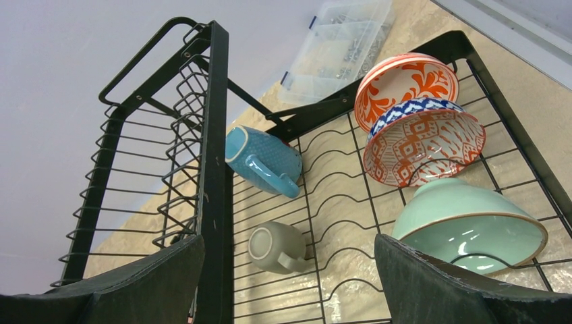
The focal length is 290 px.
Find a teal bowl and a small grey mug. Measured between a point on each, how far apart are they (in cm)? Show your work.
Teal bowl: at (471, 209), depth ≈ 21.0 cm
Small grey mug: at (276, 243), depth ≈ 35.4 cm
Gap across the image ≈ 16.0 cm
Depth gap = 35.4 - 21.0 = 14.4 cm
Total distance = √(gap across the image² + depth gap²) = √(16.0² + 14.4²) = 21.5 cm
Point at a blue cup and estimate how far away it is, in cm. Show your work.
Position in the image: (265, 161)
Edges: (253, 184), (274, 137)
Apparent size = √((274 - 253)² + (184 - 137)²) = 51 px
Real size ≈ 7.2 cm
Depth = focal length × real size / apparent size = 290 × 7.2 / 51 = 40.9 cm
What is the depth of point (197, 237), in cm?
13.8
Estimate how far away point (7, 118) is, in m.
0.52
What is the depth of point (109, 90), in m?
0.33
